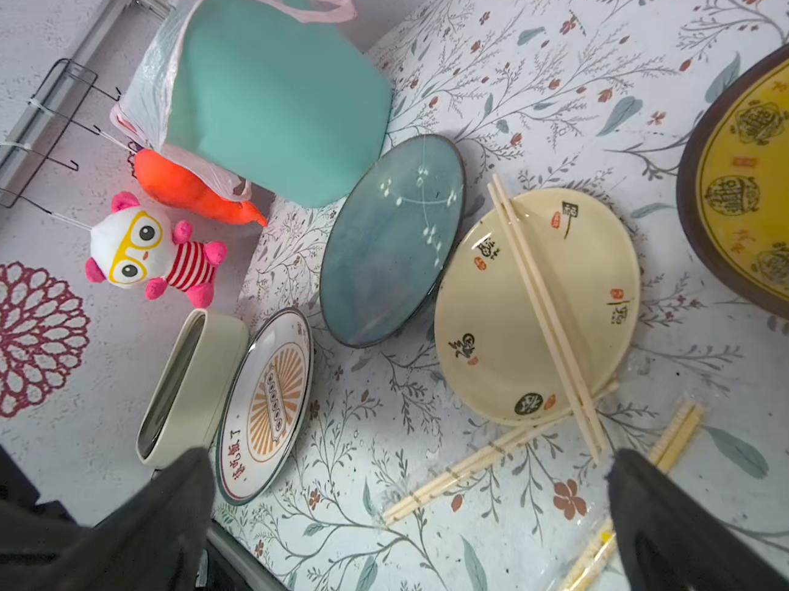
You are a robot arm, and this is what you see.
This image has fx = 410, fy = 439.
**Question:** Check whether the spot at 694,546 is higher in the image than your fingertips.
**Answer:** no

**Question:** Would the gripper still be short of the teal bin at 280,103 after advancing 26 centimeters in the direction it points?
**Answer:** yes

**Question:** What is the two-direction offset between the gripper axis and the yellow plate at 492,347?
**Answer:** 5.5 centimeters right / 10.5 centimeters down

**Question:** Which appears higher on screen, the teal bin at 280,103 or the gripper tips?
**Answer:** the teal bin at 280,103

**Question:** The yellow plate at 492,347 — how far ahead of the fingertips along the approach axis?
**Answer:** about 16.8 centimeters

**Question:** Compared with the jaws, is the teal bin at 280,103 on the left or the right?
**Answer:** left

